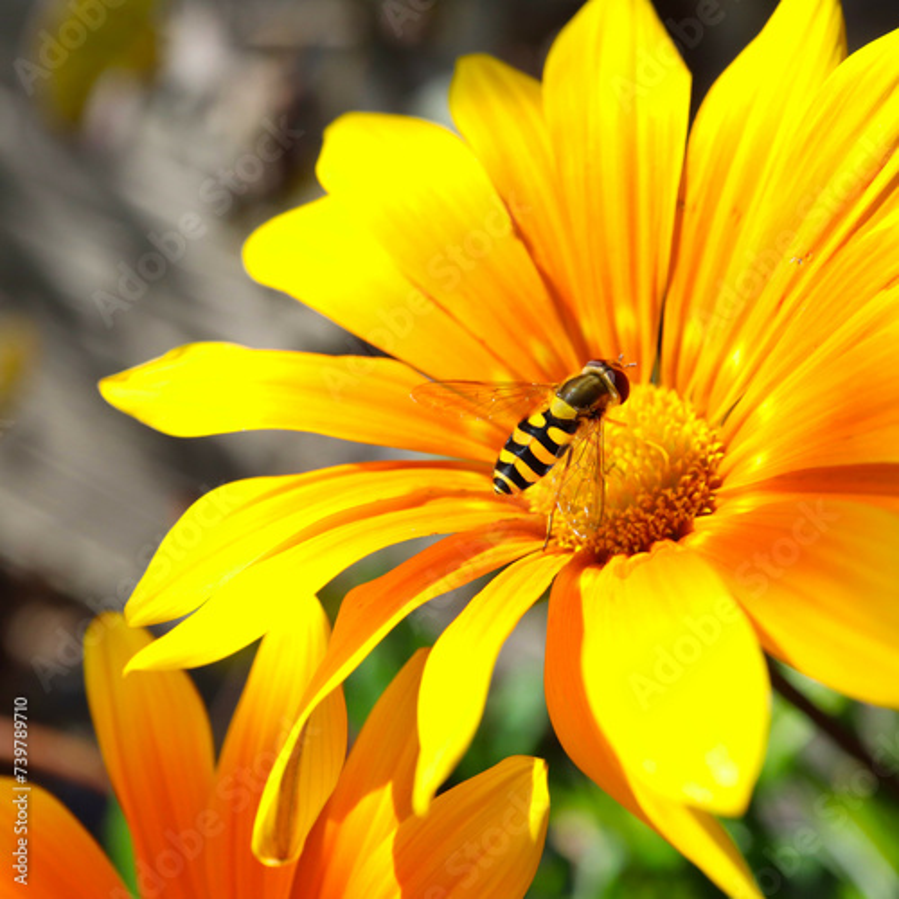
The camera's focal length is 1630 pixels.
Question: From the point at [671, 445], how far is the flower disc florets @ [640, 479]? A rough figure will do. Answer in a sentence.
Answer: The vector from the point at [671, 445] to the flower disc florets @ [640, 479] has a length of 4 millimetres.

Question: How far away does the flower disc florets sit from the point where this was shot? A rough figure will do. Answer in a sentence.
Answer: Seen from the camera, the flower disc florets lie at a depth of 126 millimetres.

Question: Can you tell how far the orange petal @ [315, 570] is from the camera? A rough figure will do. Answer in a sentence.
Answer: The range from the camera to the orange petal @ [315, 570] is 115 millimetres.

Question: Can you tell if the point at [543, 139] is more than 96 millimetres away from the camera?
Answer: yep

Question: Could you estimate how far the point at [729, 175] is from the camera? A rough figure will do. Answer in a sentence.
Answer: The distance between the lens and the point at [729, 175] is 125 millimetres.

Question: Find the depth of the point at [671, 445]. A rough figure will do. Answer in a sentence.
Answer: The photo places the point at [671, 445] at a depth of 128 millimetres.

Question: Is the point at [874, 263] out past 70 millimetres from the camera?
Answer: yep

